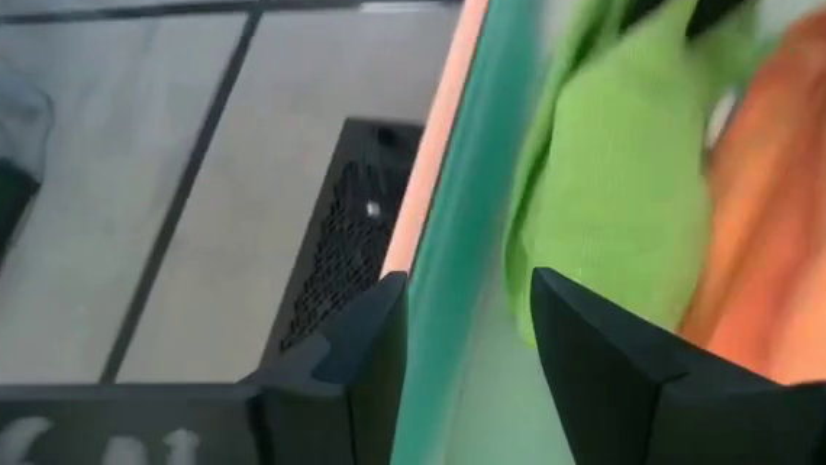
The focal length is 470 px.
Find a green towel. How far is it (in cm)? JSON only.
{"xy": [610, 197], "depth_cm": 17.9}
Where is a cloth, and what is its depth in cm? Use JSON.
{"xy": [784, 315], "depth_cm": 15.8}
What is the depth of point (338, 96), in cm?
146.5
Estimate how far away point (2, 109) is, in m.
2.15
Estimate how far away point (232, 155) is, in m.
1.58
